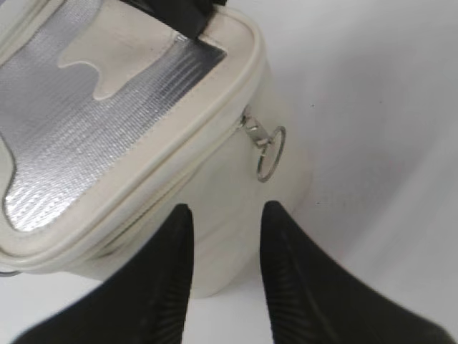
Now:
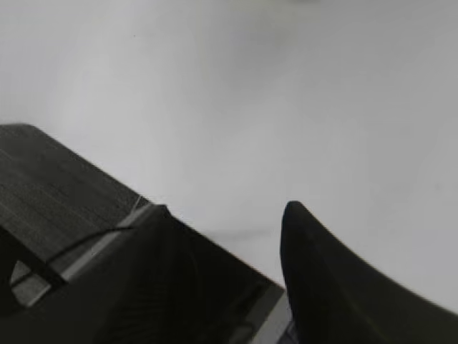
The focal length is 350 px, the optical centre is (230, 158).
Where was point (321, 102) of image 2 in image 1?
out of view
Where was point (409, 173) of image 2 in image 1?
out of view
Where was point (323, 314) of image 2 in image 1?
on the gripper
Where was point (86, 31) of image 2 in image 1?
out of view
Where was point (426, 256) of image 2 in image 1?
out of view
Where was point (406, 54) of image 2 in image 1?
out of view
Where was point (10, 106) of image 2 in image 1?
out of view
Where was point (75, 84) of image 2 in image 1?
out of view
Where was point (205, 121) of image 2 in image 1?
out of view
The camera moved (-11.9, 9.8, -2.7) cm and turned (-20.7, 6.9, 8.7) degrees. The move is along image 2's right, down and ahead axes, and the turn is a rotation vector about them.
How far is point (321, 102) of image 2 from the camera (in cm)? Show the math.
Match in image 1: out of view, so can't triangulate
Estimated depth ≈ 24.9 cm
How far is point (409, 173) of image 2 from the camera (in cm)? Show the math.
Match in image 1: out of view, so can't triangulate
Estimated depth ≈ 23.3 cm
